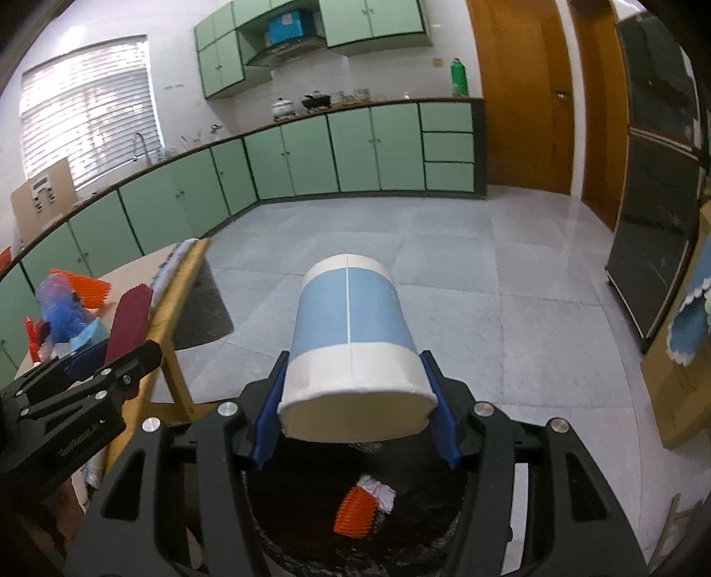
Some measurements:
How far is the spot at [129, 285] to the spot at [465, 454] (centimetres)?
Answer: It's about 54.4 centimetres.
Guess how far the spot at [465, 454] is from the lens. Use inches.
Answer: Roughly 2.4 inches from the viewpoint.
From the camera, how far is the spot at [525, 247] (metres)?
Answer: 1.193 metres.
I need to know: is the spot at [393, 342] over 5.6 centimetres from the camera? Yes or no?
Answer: Yes.
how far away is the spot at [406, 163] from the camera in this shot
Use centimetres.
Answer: I'd estimate 183.2 centimetres.
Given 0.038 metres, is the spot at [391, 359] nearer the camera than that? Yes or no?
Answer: No.
